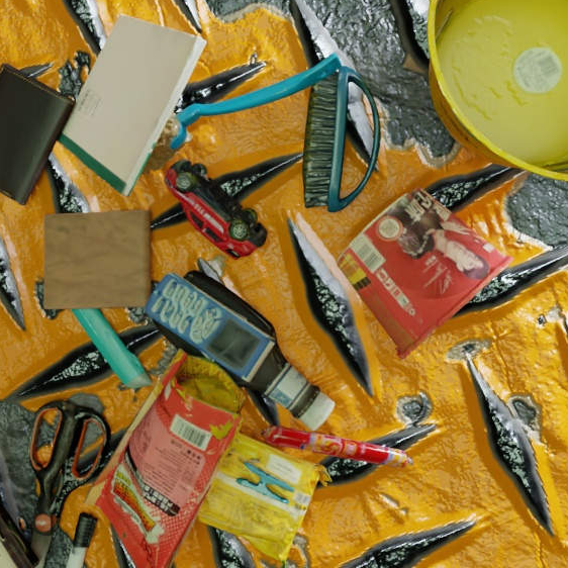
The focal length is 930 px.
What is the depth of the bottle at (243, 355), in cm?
92.0
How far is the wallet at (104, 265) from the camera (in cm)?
94.9
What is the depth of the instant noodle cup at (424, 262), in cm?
85.7
